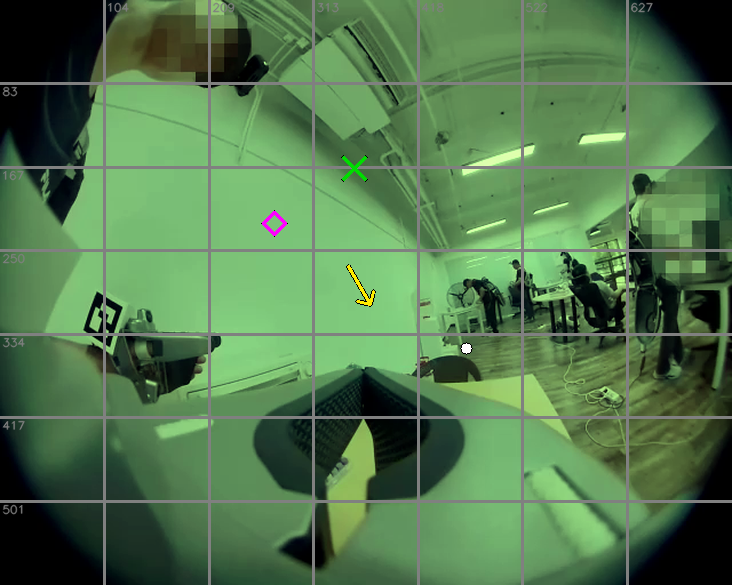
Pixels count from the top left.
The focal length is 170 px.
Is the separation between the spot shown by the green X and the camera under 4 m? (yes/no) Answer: Yes
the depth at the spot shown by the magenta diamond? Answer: ~0.87 m
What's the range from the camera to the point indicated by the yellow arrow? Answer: ~1.56 m
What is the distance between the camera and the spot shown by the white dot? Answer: ~3.03 m
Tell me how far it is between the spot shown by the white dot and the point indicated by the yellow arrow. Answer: ~2.65 m
